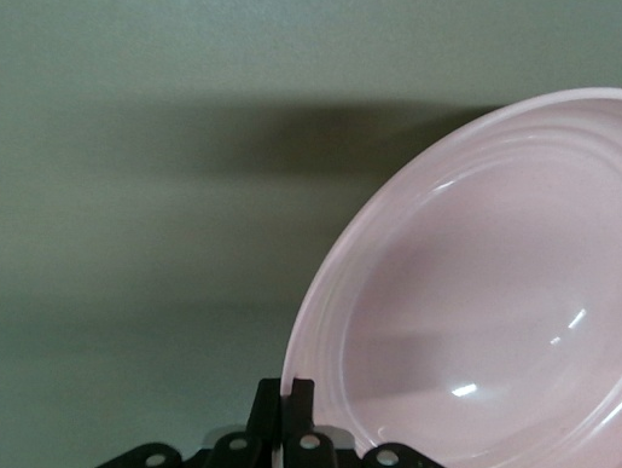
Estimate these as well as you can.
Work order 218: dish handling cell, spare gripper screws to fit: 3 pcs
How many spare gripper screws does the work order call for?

3 pcs

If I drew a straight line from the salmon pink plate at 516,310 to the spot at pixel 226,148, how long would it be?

About 13.1 cm, straight-line.

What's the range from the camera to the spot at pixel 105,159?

Somewhere near 19.4 cm.

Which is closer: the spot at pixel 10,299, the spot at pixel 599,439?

The spot at pixel 599,439 is in front.

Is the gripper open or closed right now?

It's closed, with its jaws pinching the rim of the pink dish.

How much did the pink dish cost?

Can't tell from the photo

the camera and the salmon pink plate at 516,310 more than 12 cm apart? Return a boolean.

true

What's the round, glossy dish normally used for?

Holding or serving food

